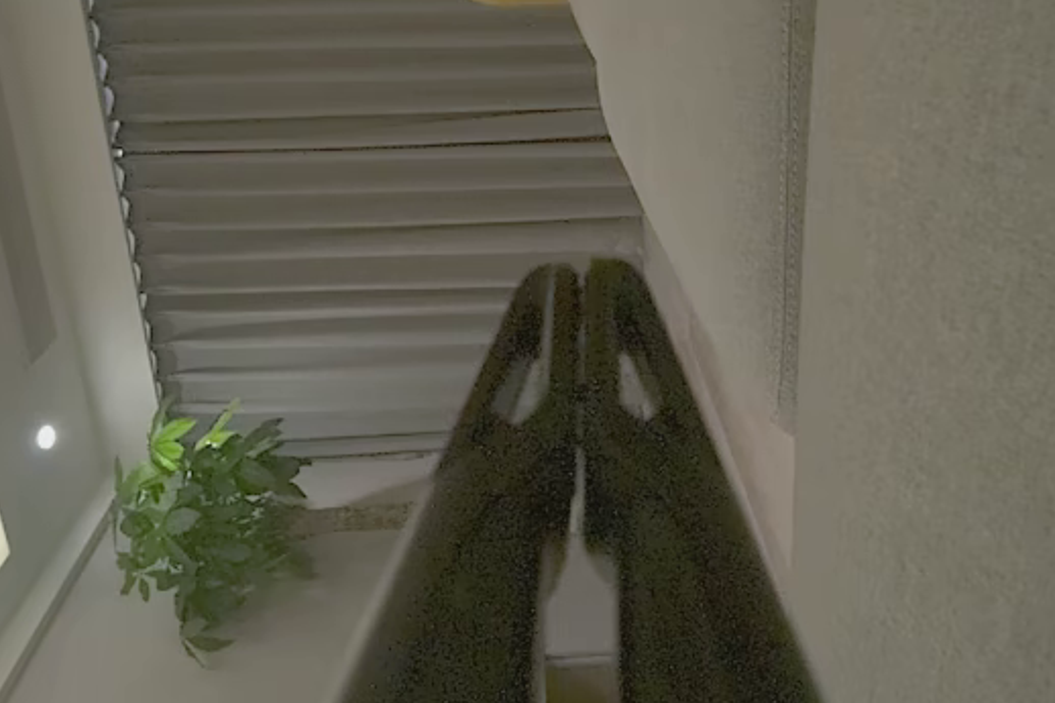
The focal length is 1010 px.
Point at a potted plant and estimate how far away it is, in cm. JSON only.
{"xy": [212, 502], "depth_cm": 342.3}
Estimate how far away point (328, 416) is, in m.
4.28
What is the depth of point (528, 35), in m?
3.76
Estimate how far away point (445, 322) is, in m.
4.14
